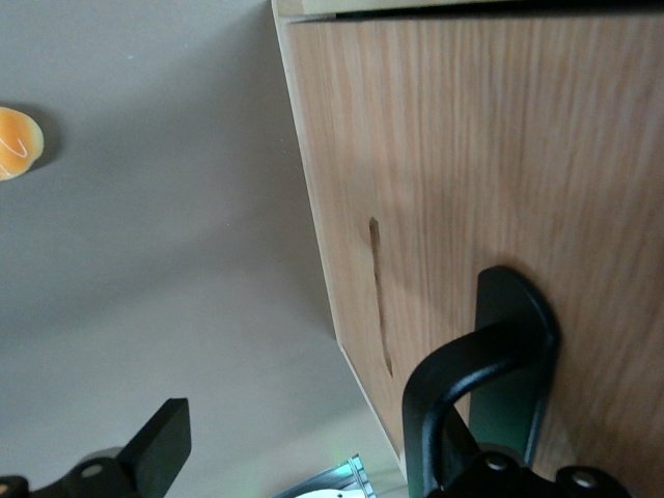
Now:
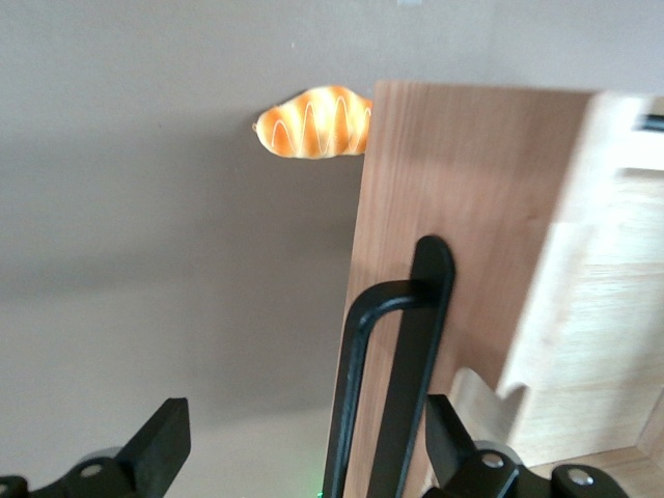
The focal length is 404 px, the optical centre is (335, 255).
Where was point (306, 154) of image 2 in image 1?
out of view
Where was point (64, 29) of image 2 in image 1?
out of view
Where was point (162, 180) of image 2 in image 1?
out of view
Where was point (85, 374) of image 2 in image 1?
out of view
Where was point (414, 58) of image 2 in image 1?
out of view
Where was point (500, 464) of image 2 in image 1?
on the gripper
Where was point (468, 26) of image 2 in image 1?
out of view
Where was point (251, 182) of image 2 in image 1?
out of view
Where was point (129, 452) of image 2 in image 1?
on the gripper
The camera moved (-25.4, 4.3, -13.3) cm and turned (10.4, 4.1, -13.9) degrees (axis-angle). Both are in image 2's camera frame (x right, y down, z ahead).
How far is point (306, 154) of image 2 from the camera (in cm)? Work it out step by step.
Match in image 1: out of view, so can't triangulate
Estimated depth ≈ 36.1 cm
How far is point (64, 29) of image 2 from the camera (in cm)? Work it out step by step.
Match in image 1: out of view, so can't triangulate
Estimated depth ≈ 30.4 cm
